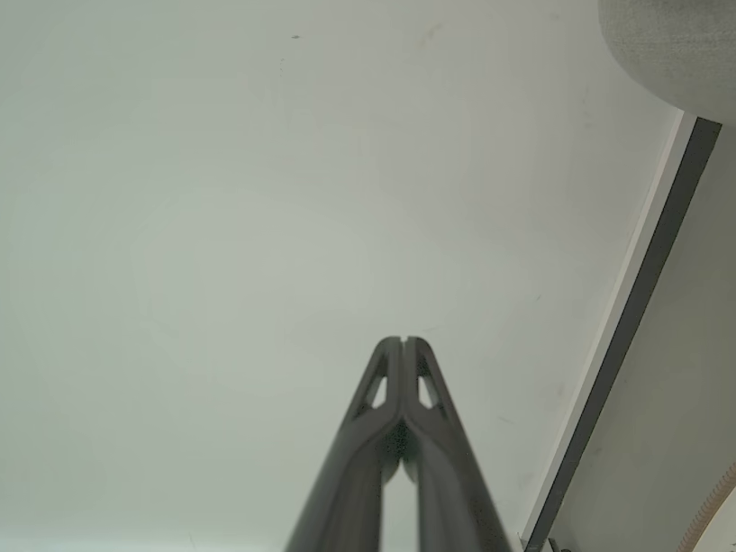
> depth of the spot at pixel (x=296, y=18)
0.564 meters
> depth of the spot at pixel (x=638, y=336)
0.734 meters
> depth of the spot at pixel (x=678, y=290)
0.656 meters
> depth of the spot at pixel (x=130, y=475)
0.896 meters
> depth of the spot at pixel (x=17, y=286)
0.722 meters
